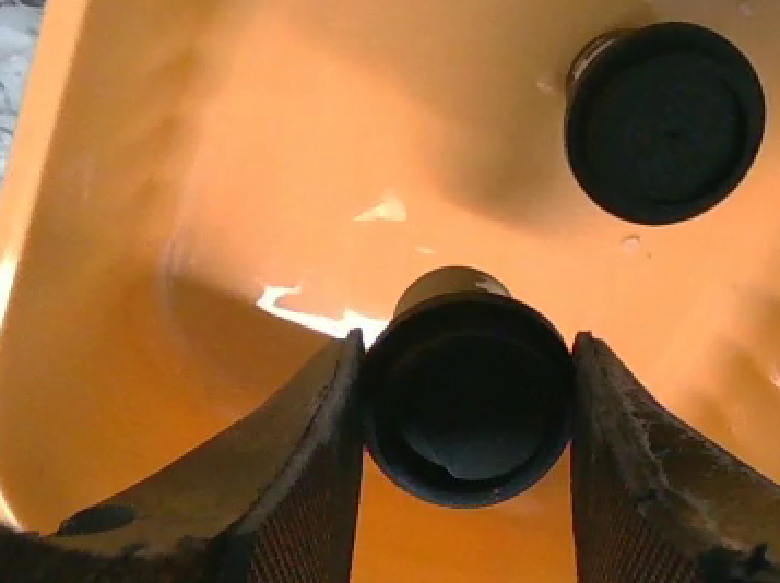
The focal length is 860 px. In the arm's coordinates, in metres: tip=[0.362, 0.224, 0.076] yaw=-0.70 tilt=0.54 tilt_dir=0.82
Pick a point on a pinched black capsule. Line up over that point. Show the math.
Pinched black capsule: at (466, 398)
Going straight down, the gripper lands at: (448, 364)
Gap right in the image ≈ 0.003 m
Gap up in the image ≈ 0.003 m
Image right, in the arm's axes = (cos(yaw), sin(yaw)) = (cos(-0.70), sin(-0.70)) = (0.765, -0.644)
Image up, in the arm's axes = (-sin(yaw), cos(yaw)) = (0.644, 0.765)
Move = gap right × image right + gap up × image up = 0.003 × (0.765, -0.644) + 0.003 × (0.644, 0.765) = (0.004, 0.000) m
Goal = tip + move = (0.362, 0.224) + (0.004, 0.000) = (0.366, 0.224) m
Distance to move = √(0.004² + 0.000²) = 0.004 m
Lined up before the move (within 0.02 m)? 0.004 < 0.02, so yes
